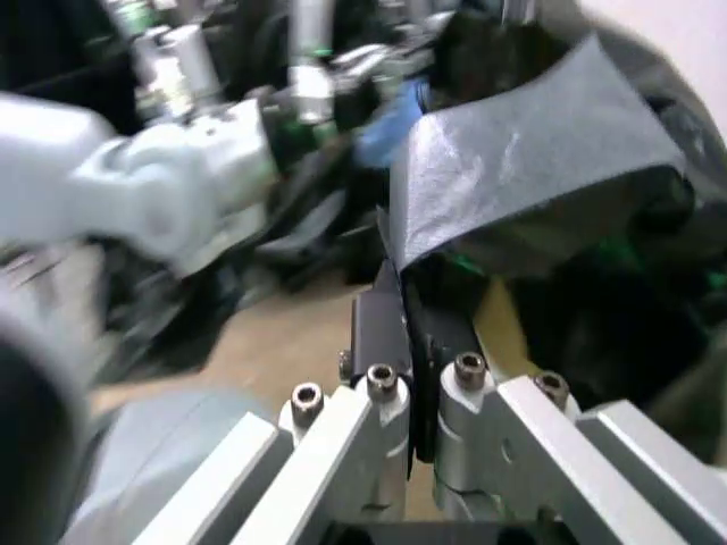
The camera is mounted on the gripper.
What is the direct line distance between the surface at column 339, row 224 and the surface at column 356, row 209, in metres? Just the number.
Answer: 0.05
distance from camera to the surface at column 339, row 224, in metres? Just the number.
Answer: 0.81
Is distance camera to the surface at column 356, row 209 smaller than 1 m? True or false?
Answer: true
